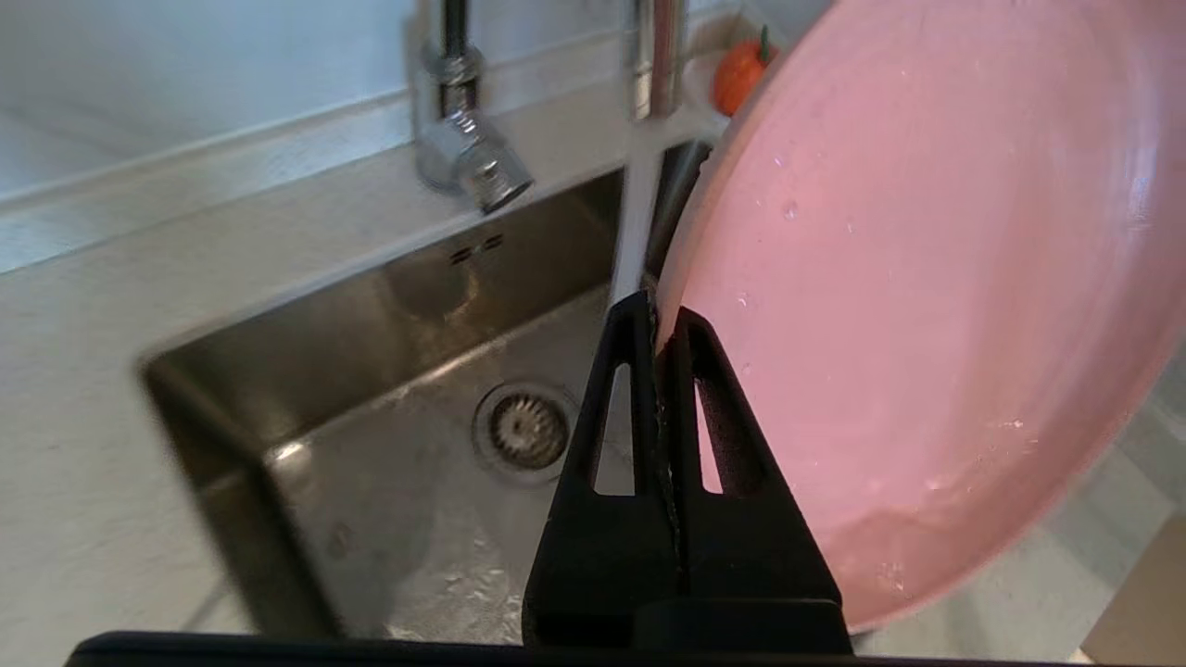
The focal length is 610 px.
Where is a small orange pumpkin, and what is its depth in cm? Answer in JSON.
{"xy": [747, 58], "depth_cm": 57.7}
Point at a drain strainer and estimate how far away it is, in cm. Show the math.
Location: (524, 418)
Opposite edges: (507, 475), (535, 383)
Apparent size = √((535 − 507)² + (475 − 383)²) = 96 px
True size ≈ 10.9 cm
Distance from the camera = focal length × true size ÷ apparent size = 610 × 10.9 ÷ 96 = 69.3 cm
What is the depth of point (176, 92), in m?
0.38
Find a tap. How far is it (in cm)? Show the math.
Location: (467, 160)
Opposite edges: (425, 39), (488, 212)
Apparent size = √((488 − 425)² + (212 − 39)²) = 184 px
True size ≈ 11.9 cm
Distance from the camera = focal length × true size ÷ apparent size = 610 × 11.9 ÷ 184 = 39.5 cm
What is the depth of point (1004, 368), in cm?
20.0
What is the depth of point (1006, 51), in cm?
15.2
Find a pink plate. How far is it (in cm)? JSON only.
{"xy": [928, 260], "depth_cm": 17.7}
